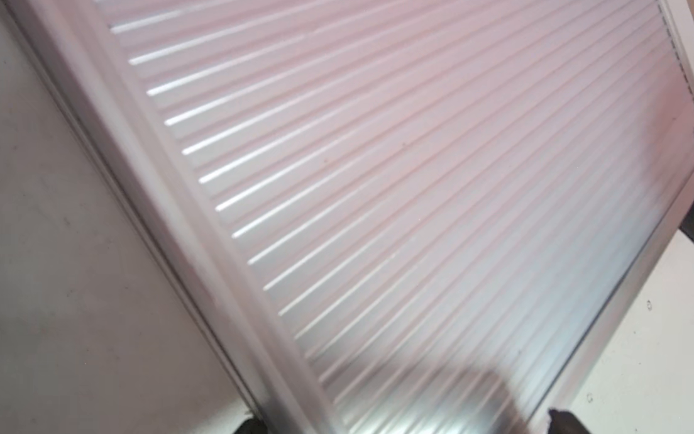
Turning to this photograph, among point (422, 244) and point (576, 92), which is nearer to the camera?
point (422, 244)

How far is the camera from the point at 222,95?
0.253 feet

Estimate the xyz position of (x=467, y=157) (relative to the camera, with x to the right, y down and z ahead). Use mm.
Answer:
(29, -14, 99)

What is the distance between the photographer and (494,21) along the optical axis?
0.11m

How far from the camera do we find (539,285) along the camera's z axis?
103 mm

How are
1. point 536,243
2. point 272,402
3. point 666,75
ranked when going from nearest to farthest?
point 272,402, point 536,243, point 666,75

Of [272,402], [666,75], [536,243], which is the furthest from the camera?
[666,75]

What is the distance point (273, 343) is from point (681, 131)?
0.17 m

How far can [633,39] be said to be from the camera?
14.1cm

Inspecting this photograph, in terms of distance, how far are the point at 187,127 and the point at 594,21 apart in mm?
132

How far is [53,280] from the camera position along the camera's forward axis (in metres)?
0.12

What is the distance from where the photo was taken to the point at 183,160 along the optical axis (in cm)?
7.4

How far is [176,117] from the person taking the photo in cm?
7.4

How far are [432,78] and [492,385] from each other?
68 mm

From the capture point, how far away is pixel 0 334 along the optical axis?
11.0cm

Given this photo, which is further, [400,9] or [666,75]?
[666,75]

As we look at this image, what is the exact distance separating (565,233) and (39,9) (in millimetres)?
118

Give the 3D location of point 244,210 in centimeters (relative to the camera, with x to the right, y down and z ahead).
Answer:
(-1.7, -0.1, 7.8)

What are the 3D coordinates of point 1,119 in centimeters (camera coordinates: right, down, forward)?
(-8.3, -2.3, 11.4)

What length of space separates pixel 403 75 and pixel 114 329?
96mm

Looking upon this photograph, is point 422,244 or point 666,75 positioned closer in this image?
point 422,244

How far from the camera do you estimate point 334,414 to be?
8.1 cm
